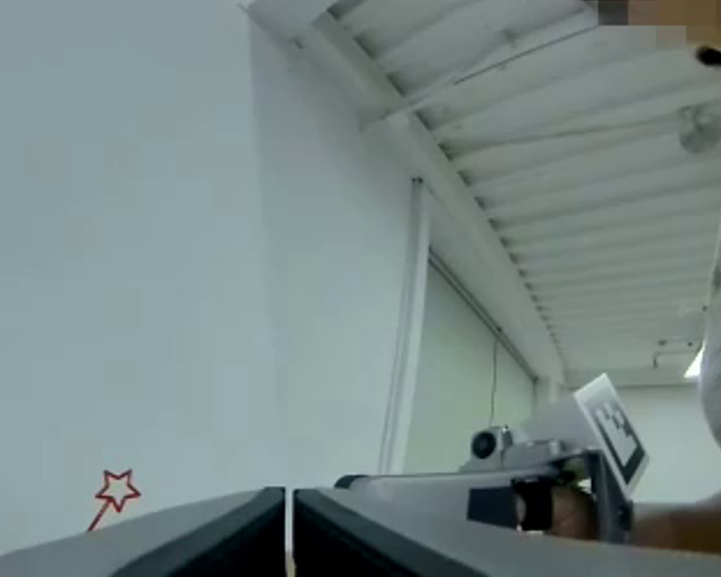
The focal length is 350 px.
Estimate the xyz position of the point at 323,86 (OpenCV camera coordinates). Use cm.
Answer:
(-12.8, -83.6, 135.4)

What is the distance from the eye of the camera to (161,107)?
30.21 inches

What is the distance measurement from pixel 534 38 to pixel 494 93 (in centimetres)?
36.1

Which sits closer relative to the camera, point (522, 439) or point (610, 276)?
point (522, 439)

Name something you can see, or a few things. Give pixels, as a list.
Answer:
- red star stick [119,494]

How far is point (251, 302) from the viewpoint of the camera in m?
0.909

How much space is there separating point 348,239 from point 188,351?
74.8cm

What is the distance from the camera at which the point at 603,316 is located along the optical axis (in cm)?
320.9

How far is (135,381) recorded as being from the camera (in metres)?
0.624

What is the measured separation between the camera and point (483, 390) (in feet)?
8.885

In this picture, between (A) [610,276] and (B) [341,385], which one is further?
(A) [610,276]

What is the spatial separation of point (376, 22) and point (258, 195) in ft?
3.395

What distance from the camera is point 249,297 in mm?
904

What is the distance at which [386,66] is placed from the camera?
154.2 cm

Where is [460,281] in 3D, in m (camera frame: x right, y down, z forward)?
(0.724, -0.054, 2.569)

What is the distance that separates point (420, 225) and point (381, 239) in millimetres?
355

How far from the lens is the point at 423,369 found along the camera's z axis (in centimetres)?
191.6

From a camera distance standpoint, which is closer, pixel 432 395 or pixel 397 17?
pixel 397 17
